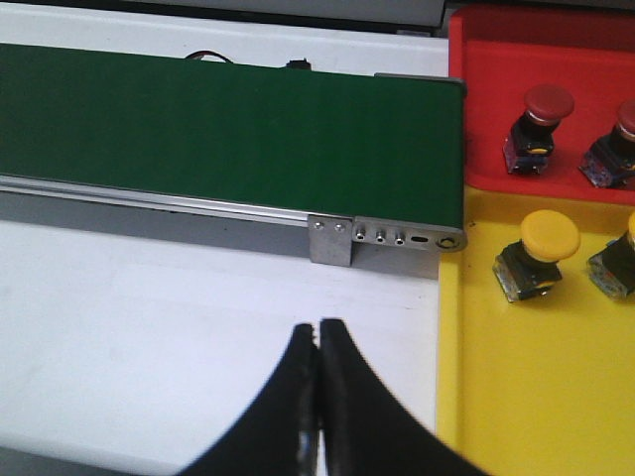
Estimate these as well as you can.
Input: In pixel coordinates where y counts downward from the top row, which of the yellow button at (550, 235) or the red button at (548, 101) has the larger y value?
Output: The yellow button.
Input: If objects were handed over in order from the top of the image to the bottom, which of the yellow button at (550, 235) or the red button at (548, 101) would be handed over last?
Output: The yellow button.
Input: In a 1x2 grid whose cells are indexed by decreasing x, which cell contains the yellow button at (550, 235), column 1 or column 0?
Output: Column 0.
